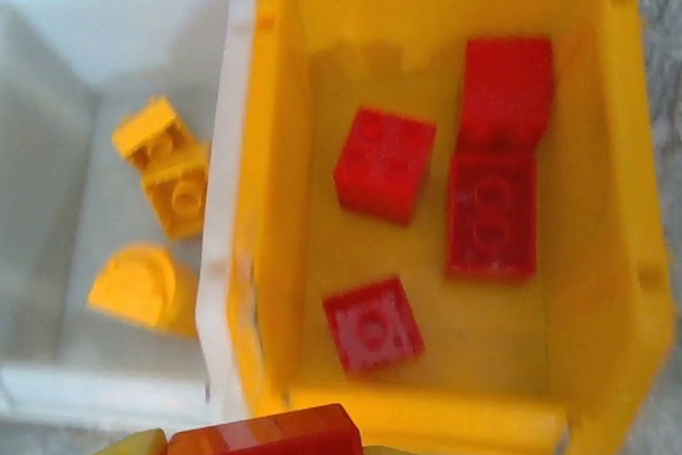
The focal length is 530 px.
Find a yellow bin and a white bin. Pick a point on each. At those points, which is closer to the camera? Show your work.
Yellow bin: at (534, 373), depth ≈ 20.8 cm
White bin: at (38, 198), depth ≈ 24.5 cm
Compare the depths: 20.8 < 24.5
Closer: yellow bin
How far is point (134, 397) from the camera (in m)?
0.205
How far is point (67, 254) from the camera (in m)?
0.266
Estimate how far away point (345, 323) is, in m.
0.206
